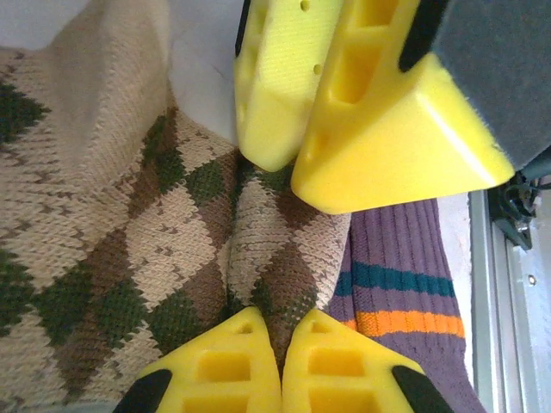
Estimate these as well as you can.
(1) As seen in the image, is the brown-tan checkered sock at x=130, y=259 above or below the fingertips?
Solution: Above.
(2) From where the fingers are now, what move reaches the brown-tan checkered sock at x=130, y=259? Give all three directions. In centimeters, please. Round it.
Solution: Left: 4 centimeters, up: 3 centimeters, back: 0 centimeters.
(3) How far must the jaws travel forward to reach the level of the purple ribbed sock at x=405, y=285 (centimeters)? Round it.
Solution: About 5 centimeters.
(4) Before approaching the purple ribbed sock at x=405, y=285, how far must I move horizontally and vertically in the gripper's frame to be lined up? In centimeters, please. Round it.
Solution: Right: 6 centimeters, down: 3 centimeters.
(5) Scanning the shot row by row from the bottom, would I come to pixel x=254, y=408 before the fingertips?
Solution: Yes.
